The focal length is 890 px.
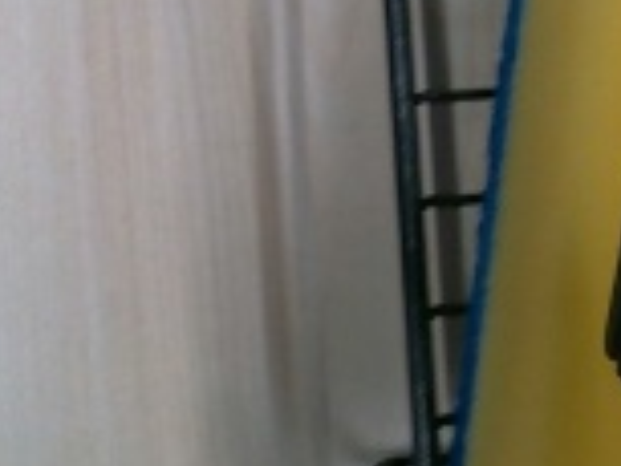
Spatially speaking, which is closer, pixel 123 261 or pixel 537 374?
pixel 537 374

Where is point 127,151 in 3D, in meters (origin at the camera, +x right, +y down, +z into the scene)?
(-0.037, -0.016, 0.173)

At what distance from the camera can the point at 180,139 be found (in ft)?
0.571

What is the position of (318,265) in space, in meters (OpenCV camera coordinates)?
(0.001, 0.006, 0.179)

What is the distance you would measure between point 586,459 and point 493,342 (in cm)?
1.9

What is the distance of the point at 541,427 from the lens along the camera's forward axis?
0.402 ft

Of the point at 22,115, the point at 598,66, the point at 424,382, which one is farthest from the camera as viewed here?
the point at 22,115

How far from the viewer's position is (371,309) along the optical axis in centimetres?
18.1

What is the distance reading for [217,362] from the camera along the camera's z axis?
0.178 m

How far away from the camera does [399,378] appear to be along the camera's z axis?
0.183 meters

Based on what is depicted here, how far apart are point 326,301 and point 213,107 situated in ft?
0.147

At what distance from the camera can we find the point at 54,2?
0.169 m

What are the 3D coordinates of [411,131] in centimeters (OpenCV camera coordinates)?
(1.5, -1.6, 13.7)

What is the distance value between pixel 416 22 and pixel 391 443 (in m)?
0.085

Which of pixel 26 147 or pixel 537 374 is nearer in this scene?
pixel 537 374

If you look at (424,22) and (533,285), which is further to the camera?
(424,22)

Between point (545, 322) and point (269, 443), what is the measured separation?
0.250 feet

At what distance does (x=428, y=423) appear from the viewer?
14.0 centimetres

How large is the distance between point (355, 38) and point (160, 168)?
0.047 metres

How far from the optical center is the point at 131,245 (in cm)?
17.4

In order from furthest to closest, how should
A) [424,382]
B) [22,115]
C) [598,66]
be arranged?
[22,115] → [424,382] → [598,66]

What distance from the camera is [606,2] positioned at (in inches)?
4.56

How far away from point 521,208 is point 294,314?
0.064 metres
